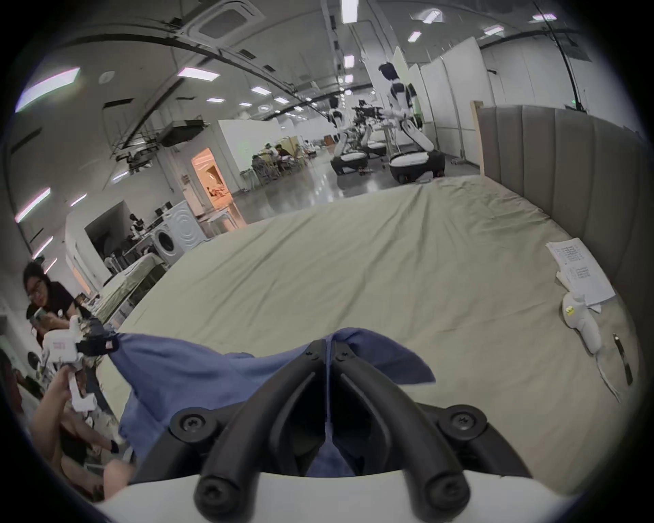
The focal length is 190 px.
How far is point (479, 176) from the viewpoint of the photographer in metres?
0.697

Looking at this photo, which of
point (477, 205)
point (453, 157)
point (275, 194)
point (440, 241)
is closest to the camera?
point (440, 241)

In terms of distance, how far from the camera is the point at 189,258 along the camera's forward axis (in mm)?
1037

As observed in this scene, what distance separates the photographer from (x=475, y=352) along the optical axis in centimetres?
21.1

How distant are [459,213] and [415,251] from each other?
250 millimetres

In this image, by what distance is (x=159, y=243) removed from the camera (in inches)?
89.98

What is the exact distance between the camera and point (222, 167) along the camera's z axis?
247.69 inches

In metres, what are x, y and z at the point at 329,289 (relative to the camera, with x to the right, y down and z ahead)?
(0.007, 0.063, 0.429)

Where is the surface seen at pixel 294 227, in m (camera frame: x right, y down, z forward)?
(-0.139, -0.146, 0.809)

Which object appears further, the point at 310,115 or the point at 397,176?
the point at 310,115

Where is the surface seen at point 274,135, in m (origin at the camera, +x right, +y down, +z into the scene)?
(-2.205, -5.338, 6.869)

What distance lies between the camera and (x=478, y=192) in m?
0.580

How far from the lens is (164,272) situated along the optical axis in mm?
1677

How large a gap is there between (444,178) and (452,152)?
9.636 feet

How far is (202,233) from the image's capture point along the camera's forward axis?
9.122 ft

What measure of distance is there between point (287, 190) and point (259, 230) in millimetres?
3759

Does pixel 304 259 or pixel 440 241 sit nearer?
pixel 440 241

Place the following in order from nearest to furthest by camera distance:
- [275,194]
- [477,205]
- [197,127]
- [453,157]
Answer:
[477,205] < [453,157] < [275,194] < [197,127]

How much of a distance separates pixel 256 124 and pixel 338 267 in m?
9.213

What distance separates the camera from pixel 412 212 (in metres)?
0.599

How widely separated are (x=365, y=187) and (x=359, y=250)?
2348mm

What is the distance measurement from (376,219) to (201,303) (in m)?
0.660

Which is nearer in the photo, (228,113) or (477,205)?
(477,205)
